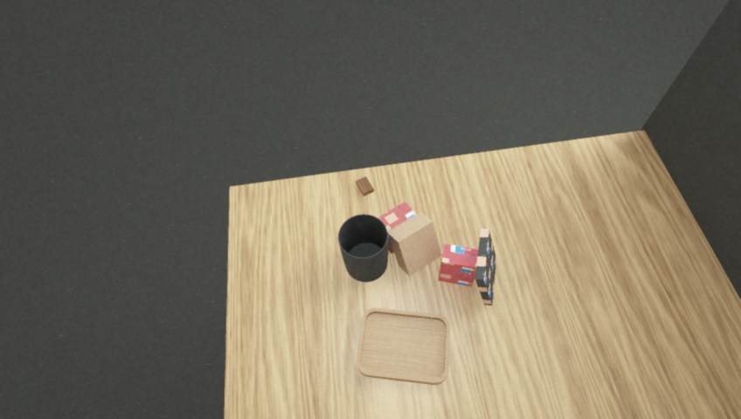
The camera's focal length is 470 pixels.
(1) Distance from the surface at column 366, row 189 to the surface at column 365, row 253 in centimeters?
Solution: roughly 17.4cm
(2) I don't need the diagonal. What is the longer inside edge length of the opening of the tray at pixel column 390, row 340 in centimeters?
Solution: roughly 17.3cm
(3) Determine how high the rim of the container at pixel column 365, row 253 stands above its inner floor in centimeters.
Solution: roughly 13.0cm
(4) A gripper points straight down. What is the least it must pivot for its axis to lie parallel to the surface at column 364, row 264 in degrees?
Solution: roughly 0 deg
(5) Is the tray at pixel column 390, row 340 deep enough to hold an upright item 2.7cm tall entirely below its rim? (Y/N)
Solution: N
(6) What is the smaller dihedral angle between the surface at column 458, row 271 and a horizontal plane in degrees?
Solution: roughly 90 deg
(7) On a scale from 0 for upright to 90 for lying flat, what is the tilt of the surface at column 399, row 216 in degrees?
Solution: roughly 90 deg
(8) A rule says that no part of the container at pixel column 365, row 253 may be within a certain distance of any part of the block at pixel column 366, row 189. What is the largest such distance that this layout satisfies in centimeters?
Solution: roughly 13.2cm
